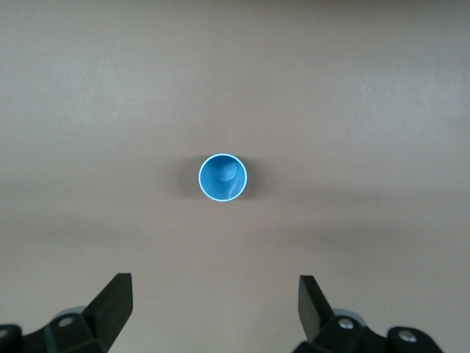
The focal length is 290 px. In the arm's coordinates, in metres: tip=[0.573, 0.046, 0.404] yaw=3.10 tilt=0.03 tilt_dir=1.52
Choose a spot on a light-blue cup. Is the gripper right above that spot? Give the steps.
Light-blue cup: at (222, 173)
Going straight down, the gripper lands at: (229, 178)
Error right in the image ≈ -0.012 m
Error up in the image ≈ 0.011 m
Image right, in the arm's axes = (cos(yaw), sin(yaw)) = (cos(3.10), sin(3.10)) = (-0.999, 0.042)
Image up, in the arm's axes = (-sin(yaw), cos(yaw)) = (-0.042, -0.999)
Move = error right × image right + error up × image up = -0.012 × (-0.999, 0.042) + 0.011 × (-0.042, -0.999) = (0.012, -0.011) m
New position = tip + move = (0.573, 0.046) + (0.012, -0.011) = (0.585, 0.035) m
Length of the move = √(0.012² + (-0.011)²) = 0.016 m
Lined up (within 0.02 m)? 0.016 < 0.02, so yes
